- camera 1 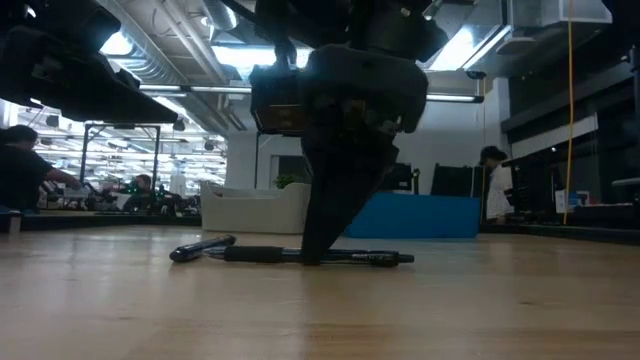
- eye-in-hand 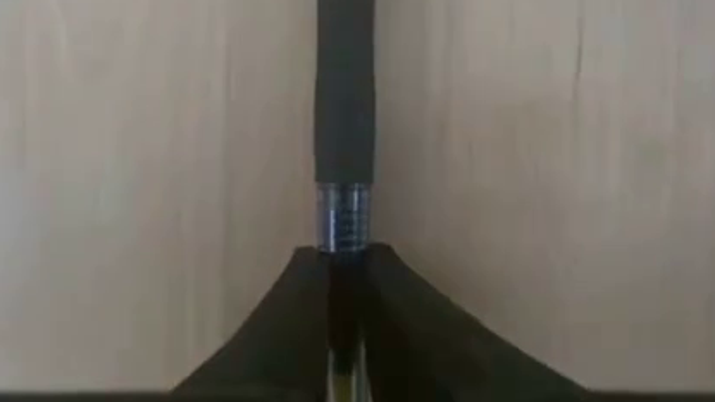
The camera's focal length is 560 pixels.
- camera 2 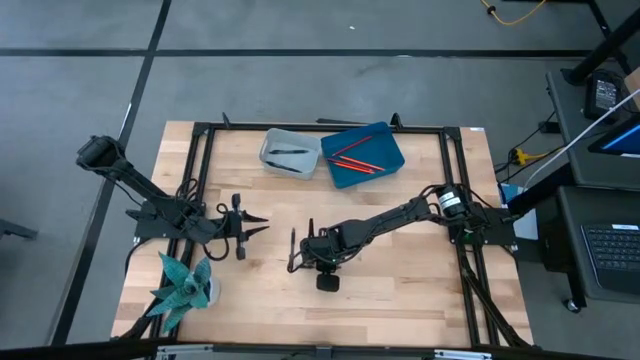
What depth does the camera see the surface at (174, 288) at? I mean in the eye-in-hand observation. 4.2 inches.
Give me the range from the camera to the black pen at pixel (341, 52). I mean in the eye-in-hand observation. 3.6 inches.
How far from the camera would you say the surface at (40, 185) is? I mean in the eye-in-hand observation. 4.2 inches.
